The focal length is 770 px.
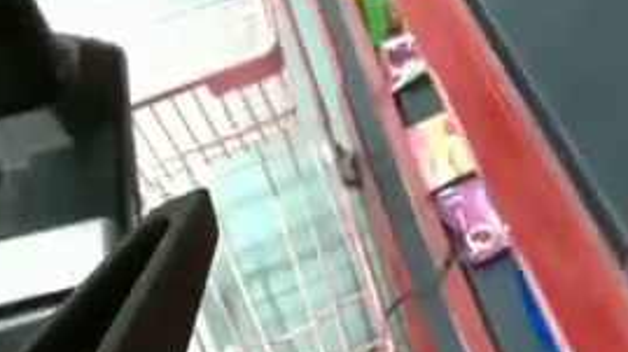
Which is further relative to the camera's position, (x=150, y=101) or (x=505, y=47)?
(x=150, y=101)

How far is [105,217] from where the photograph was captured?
52.0 centimetres

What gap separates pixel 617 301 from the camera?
243mm

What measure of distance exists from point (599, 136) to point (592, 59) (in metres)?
0.051

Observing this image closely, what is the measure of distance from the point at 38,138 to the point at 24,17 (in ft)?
0.270

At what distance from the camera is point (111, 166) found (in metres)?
0.562

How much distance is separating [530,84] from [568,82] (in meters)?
0.016

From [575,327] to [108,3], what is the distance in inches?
87.99

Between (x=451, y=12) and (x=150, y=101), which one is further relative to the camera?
(x=150, y=101)

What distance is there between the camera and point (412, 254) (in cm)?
134.0

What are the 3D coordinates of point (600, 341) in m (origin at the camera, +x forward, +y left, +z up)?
(0.249, -0.099, -0.057)

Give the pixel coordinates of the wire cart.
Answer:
(262, 173)

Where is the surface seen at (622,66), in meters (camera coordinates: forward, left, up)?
(0.326, -0.136, 0.049)

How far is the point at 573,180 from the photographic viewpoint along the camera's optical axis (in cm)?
28.4

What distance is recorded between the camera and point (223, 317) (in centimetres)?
139.7

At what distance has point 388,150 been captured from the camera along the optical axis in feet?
4.998

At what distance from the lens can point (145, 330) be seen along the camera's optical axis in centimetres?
10.2
